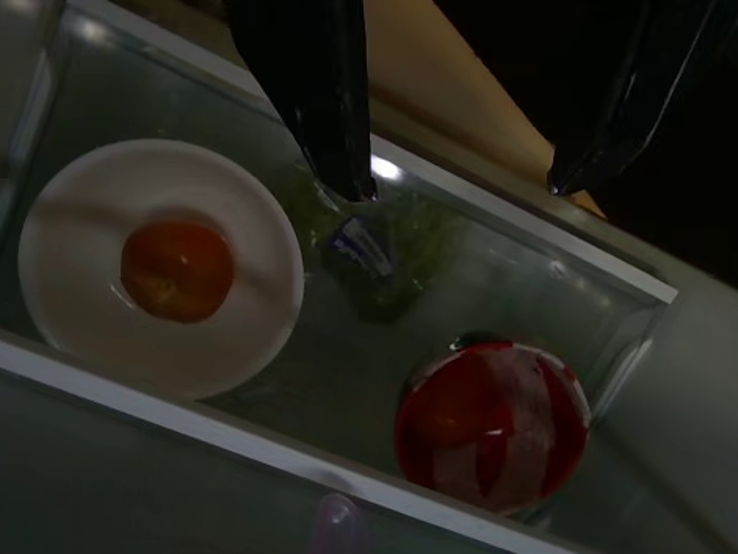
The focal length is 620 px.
Looking through the camera, the point at (365, 180) is about 0.10 meters away.
The distance separating the point at (365, 180) and the point at (658, 72) is roughly 0.05 meters.
The photo places the point at (464, 465) at a depth of 0.45 meters.
Looking through the camera, the point at (193, 316) is about 0.40 meters away.
The point at (108, 268) appears at a camera distance of 0.38 meters.
From where the picture was taken, the point at (575, 418) is about 0.41 meters away.
The photo places the point at (162, 235) at a depth of 0.39 meters.
